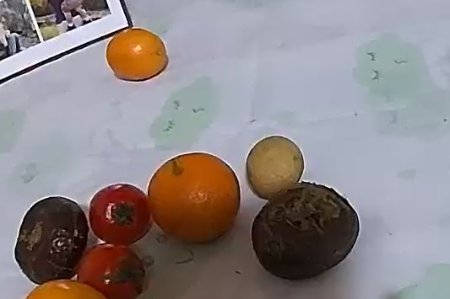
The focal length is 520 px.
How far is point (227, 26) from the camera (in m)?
0.392
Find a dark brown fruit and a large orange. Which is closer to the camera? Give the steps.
Dark brown fruit: pixel (302, 234), depth: about 18.4 cm
Large orange: pixel (195, 189), depth: about 20.5 cm
Compare the depths: 18.4 < 20.5
Answer: dark brown fruit
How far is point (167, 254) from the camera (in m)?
0.219
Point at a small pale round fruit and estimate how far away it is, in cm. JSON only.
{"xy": [274, 166], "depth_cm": 22.1}
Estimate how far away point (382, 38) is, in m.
0.320
